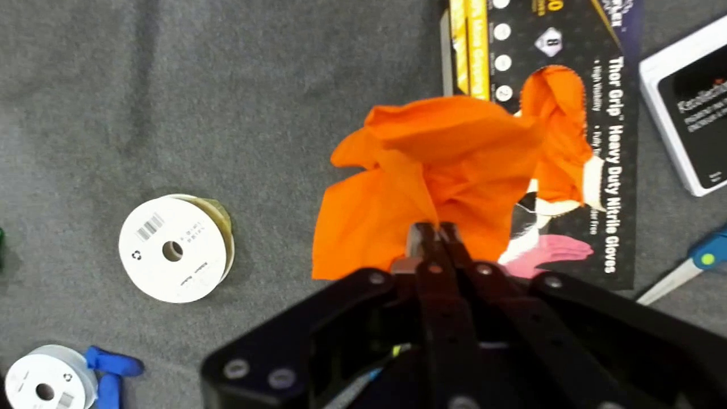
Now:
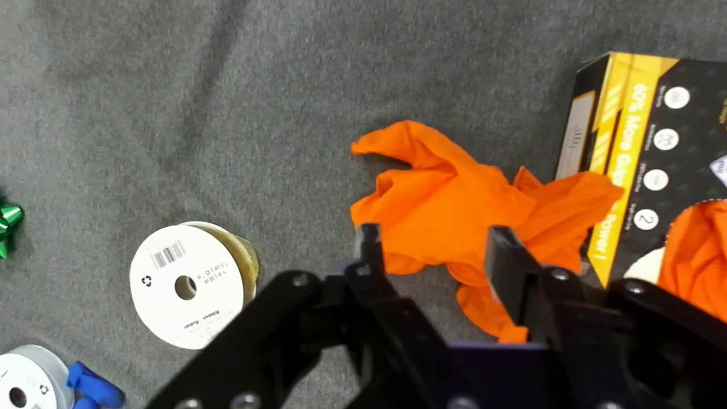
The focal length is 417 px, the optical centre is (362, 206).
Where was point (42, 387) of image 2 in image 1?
[65, 376]
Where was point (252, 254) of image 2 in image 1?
[222, 210]
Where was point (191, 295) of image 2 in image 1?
[178, 258]
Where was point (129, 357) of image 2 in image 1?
[137, 329]
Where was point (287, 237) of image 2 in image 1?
[247, 188]
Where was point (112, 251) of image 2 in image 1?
[97, 242]
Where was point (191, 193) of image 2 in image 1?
[155, 172]
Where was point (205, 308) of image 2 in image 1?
[194, 263]
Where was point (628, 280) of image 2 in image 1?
on the gripper
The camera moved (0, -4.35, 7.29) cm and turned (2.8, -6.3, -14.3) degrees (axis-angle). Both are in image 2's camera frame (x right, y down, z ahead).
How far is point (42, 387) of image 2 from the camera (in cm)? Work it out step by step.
Same point in image 1: (65, 376)
Lens distortion: small
Without the rotation = (65, 376) rotated by (-2.8, 6.3, 14.3) degrees = (93, 317)
Shift in y = 317 - 387 = -70 px
Pixels from centre = 317 - 206 = 111 px
Depth = (focal length * move down - pixels from centre * move ahead) / shift = (417 * (-4.35) - 111 * 7.29) / (-70) = (-1813.95 - 809.19) / (-70) = -2623.14 / (-70) = 37.5 cm
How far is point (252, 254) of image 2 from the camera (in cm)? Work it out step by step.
Same point in image 1: (222, 210)
Lens distortion: small
Without the rotation = (222, 210) rotated by (-2.8, 6.3, 14.3) degrees = (272, 202)
Shift in y = 202 - 254 = -52 px
Pixels from centre = 202 - 206 = -4 px
Depth = (focal length * move down - pixels from centre * move ahead) / shift = (417 * (-4.35) - (-4) * 7.29) / (-52) = (-1813.95 - (-29.16)) / (-52) = -1784.79 / (-52) = 34.3 cm
